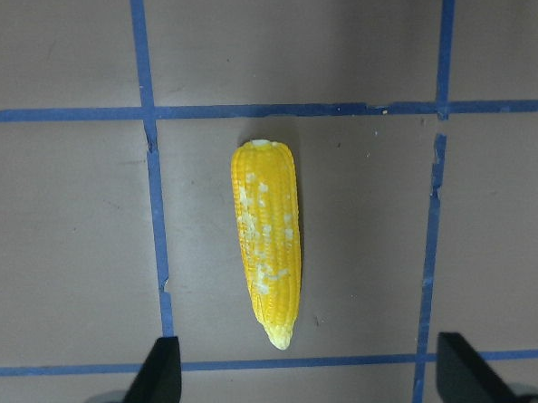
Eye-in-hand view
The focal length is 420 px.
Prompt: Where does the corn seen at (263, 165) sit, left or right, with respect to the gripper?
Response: left

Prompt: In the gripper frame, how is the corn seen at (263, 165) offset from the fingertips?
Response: left 2.0 cm, up 6.2 cm and forward 15.5 cm

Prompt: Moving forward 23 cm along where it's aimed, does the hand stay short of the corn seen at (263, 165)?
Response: no

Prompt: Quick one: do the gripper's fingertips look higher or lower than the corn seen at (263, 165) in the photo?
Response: lower

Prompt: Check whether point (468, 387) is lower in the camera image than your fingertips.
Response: yes

